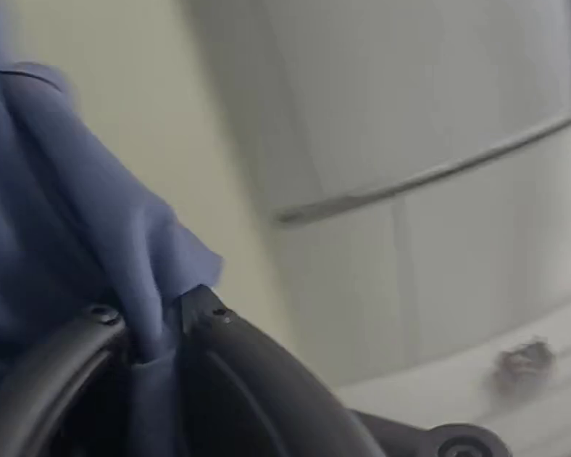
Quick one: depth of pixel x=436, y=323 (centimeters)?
It's about 210 cm away.
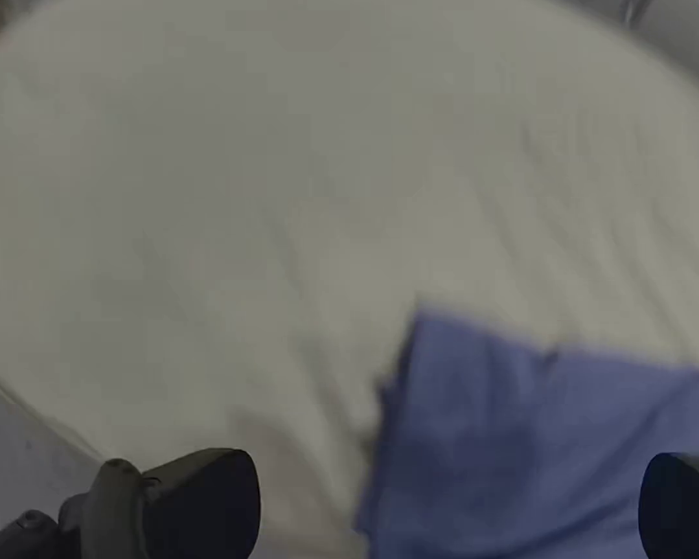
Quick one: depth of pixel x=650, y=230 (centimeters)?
It's about 25 cm away.
